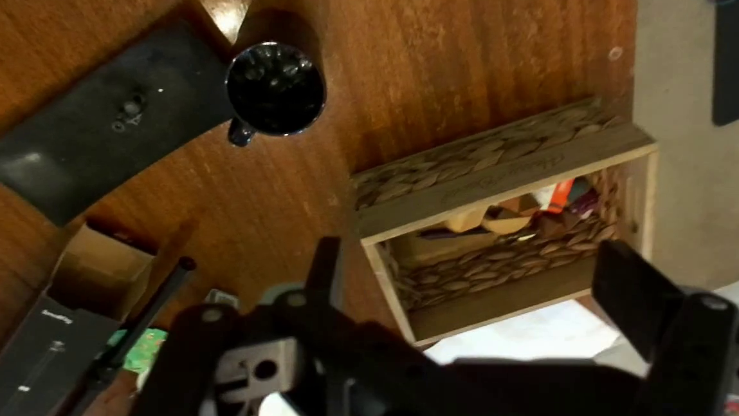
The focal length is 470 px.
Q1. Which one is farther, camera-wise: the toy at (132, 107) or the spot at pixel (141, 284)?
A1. The spot at pixel (141, 284)

